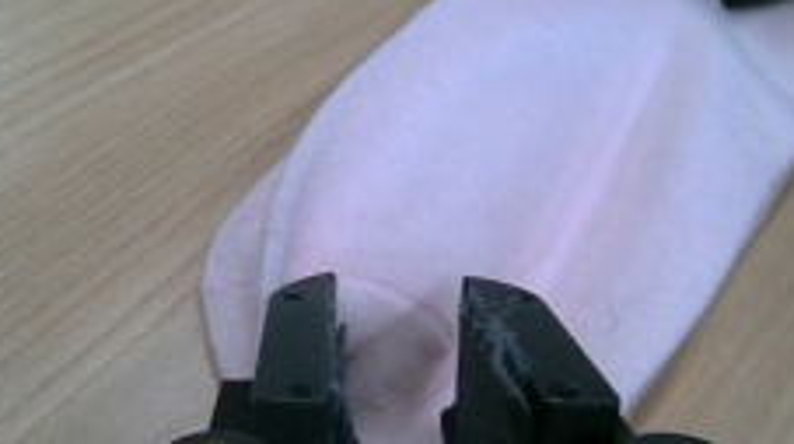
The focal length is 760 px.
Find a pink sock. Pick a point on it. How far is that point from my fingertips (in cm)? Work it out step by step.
Where the fingertips would meet: pixel (390, 382), depth ≈ 11.4 cm
Pink sock: pixel (554, 148), depth ≈ 13.8 cm
Forward = object depth − fingertip depth = 13.8 − 11.4 = 2.4 cm
Right of the fingertips ≈ 3.2 cm
Down from the fingertips ≈ -4.1 cm
Distance = √(forward² + right² + down²) = √(2.4² + 3.2² + (-4.1)²) = 5.7 cm
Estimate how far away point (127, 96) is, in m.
0.141
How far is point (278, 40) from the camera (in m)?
0.154
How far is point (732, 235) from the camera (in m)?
0.143
